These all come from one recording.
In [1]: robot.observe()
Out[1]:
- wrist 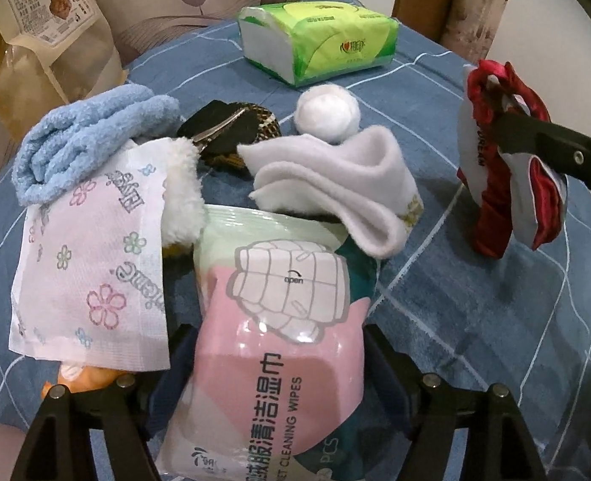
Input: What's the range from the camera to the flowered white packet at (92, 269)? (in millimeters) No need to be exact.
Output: 63 mm
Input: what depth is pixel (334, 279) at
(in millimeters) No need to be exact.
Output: 99 mm
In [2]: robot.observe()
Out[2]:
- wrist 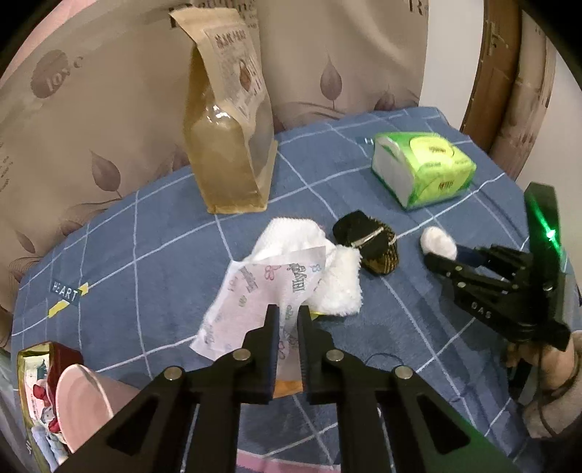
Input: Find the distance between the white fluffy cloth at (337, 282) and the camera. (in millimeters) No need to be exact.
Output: 159 mm
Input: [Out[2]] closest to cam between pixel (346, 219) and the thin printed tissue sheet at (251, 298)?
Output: The thin printed tissue sheet at (251, 298)
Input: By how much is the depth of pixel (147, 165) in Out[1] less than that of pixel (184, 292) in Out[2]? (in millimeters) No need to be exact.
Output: 131 mm
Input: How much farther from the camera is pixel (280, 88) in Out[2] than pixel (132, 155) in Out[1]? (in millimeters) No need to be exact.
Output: 225 mm
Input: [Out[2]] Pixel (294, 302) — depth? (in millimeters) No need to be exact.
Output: 136 mm
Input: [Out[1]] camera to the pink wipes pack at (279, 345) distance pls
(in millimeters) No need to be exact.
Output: 83 mm
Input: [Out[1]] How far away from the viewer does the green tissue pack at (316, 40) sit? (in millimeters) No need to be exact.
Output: 161 mm
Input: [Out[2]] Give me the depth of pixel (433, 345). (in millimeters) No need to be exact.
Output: 161 mm
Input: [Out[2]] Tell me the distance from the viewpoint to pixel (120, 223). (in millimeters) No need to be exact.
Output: 282 mm
